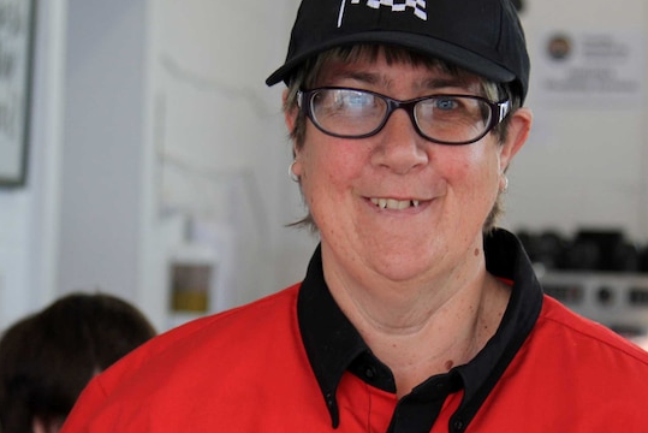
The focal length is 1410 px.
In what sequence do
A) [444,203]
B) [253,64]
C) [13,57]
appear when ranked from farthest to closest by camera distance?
1. [253,64]
2. [13,57]
3. [444,203]

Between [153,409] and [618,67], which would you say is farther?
[618,67]

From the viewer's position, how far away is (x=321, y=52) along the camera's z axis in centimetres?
140

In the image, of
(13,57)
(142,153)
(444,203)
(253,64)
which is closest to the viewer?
(444,203)

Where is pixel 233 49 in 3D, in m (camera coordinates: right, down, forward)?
(-0.34, -0.63, 5.32)

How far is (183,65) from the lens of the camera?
4807mm

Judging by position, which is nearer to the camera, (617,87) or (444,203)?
(444,203)

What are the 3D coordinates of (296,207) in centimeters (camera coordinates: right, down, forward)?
(-12, -4, 623)

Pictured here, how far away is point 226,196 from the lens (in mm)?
5333

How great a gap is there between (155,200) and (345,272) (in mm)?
3184

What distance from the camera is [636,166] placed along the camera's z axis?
5.79 m

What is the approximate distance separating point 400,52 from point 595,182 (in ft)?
14.9

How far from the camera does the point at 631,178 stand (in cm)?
579

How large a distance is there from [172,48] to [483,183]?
3.40m

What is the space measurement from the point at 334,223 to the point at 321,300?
98 mm

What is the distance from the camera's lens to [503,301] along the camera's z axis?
150cm

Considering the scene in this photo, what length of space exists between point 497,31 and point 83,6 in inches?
130

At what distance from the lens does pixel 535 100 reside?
19.2ft

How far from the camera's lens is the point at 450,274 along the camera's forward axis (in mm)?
1436

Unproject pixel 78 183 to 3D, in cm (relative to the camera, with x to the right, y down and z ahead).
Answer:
(-78, -11, 452)

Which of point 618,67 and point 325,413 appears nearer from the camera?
point 325,413

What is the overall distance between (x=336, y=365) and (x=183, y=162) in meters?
3.49

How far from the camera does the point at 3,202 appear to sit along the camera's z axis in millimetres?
3533
